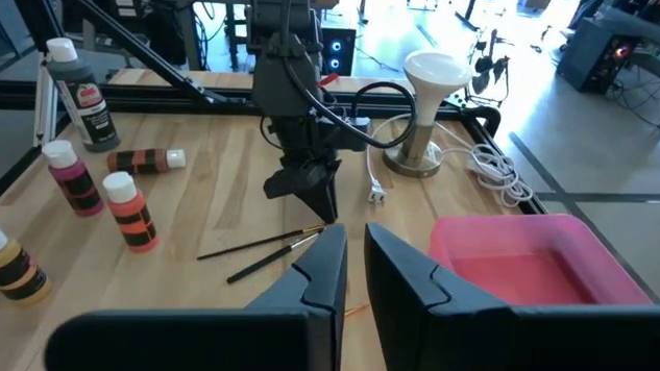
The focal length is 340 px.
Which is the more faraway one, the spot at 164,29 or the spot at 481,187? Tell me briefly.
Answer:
It would be the spot at 164,29.
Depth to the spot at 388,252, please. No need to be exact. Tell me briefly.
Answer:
The spot at 388,252 sits about 0.08 m away.
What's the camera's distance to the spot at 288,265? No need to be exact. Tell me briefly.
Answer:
Approximately 0.40 m.
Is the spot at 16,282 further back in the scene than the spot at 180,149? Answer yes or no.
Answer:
no
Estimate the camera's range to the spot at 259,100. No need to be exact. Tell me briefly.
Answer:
I'd say 0.31 m.
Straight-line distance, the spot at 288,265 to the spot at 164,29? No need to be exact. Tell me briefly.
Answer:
Around 1.65 m.
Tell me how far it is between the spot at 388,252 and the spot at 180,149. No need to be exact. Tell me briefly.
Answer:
roughly 0.54 m
